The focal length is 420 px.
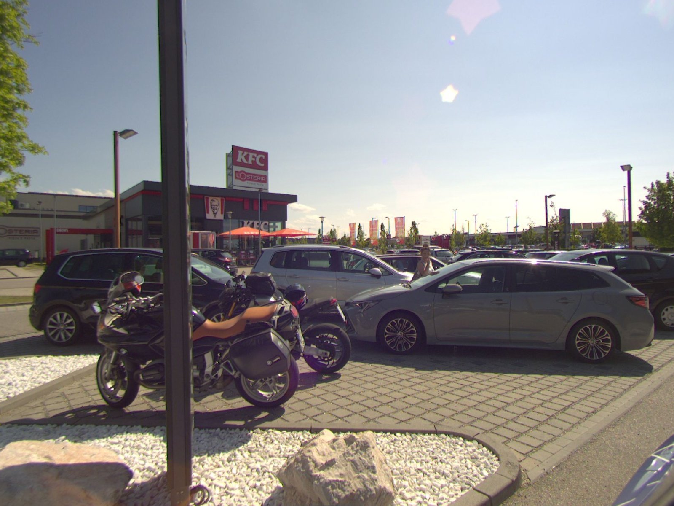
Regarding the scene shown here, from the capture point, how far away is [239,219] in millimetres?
39516

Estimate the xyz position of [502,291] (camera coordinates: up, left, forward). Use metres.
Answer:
(-0.54, -2.41, 6.15)

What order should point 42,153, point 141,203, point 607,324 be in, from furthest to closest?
1. point 141,203
2. point 607,324
3. point 42,153

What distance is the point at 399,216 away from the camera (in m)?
64.4

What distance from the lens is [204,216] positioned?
122ft

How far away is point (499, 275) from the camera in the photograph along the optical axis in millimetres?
7121

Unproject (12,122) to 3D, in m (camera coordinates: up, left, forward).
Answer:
(0.95, 2.46, 3.11)

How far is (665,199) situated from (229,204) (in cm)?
3189

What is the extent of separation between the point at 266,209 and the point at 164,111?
1558 inches

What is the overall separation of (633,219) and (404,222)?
41.4m

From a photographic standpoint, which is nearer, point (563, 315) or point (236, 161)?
point (563, 315)

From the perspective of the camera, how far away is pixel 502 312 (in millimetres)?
6092

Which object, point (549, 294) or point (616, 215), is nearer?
point (549, 294)

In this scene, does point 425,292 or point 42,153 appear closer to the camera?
point 42,153

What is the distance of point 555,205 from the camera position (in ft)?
145

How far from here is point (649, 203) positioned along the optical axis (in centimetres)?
2232

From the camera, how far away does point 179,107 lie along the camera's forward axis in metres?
2.27

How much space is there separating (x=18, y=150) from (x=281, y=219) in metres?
39.5

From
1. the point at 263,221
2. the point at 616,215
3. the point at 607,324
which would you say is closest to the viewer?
the point at 607,324

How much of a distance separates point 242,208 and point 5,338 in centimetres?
3295

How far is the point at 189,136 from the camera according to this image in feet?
8.34

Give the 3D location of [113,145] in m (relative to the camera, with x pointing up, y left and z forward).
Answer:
(3.96, 8.56, 15.80)

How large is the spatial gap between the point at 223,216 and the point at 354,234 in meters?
41.6
